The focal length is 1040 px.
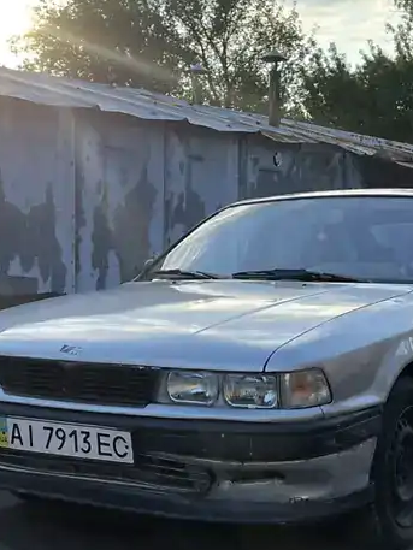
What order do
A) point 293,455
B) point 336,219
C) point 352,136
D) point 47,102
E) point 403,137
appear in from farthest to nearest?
point 403,137
point 352,136
point 47,102
point 336,219
point 293,455

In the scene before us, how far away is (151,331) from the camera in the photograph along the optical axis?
3.87 metres

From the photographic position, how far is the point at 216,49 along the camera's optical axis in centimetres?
5143

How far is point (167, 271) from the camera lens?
206 inches

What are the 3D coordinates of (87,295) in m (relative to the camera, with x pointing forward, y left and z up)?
(4.82, 0.55, -0.10)

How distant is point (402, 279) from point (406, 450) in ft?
2.83

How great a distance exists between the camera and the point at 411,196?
523cm

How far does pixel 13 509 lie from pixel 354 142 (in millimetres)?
11759

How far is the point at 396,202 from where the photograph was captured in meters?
5.18

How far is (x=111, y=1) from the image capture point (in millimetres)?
50743

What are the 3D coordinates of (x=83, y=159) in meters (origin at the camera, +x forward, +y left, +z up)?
(11.47, 1.34, 1.26)

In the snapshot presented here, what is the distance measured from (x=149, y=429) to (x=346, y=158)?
12.0 meters

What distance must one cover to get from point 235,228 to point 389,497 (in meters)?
1.89

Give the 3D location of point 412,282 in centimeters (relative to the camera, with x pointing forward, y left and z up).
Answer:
(463, -93, -3)

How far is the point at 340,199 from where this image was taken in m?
5.29

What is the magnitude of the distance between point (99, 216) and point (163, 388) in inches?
321

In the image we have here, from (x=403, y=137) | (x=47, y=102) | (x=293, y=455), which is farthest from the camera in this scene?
(x=403, y=137)

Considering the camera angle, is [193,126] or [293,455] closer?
[293,455]

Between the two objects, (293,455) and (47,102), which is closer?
(293,455)

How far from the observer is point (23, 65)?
5266 cm

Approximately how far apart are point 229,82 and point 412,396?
47896 mm

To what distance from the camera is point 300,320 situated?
12.7 ft

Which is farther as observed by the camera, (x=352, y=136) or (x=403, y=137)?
(x=403, y=137)
